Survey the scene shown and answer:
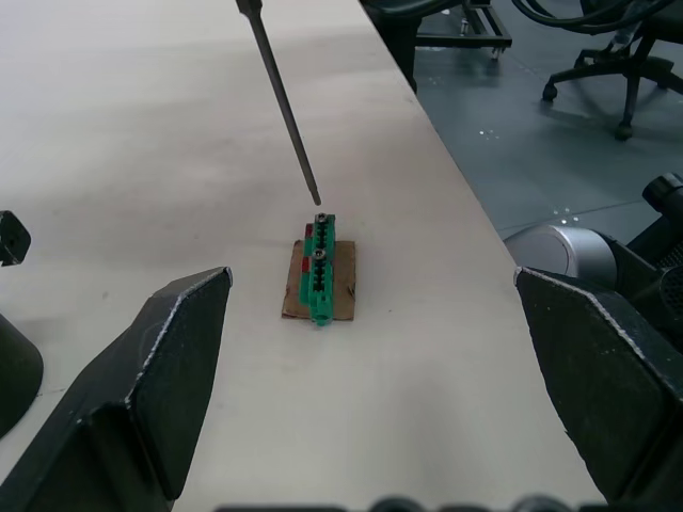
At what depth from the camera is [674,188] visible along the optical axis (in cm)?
45.7

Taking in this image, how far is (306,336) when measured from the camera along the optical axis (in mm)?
155

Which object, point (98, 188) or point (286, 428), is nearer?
point (286, 428)

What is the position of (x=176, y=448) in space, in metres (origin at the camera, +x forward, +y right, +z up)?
(0.070, -0.027, -0.033)

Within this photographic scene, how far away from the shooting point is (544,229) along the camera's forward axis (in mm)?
359

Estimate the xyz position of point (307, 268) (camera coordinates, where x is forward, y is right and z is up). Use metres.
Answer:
(0.165, -0.013, -0.006)

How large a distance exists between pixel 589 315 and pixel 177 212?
0.182m

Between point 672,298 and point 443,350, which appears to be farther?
point 672,298

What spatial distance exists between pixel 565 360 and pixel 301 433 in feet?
0.271

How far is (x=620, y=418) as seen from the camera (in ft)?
0.215

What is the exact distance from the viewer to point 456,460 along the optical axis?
0.124 meters

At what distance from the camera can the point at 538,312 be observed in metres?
0.084

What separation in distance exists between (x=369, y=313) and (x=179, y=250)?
0.089 metres

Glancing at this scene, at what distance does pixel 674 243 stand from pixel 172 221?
0.512 meters

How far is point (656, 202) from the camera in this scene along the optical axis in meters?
0.473

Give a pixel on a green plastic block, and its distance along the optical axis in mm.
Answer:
[318, 270], 161 mm

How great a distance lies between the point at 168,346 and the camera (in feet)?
0.220

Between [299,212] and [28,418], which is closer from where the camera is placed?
[28,418]
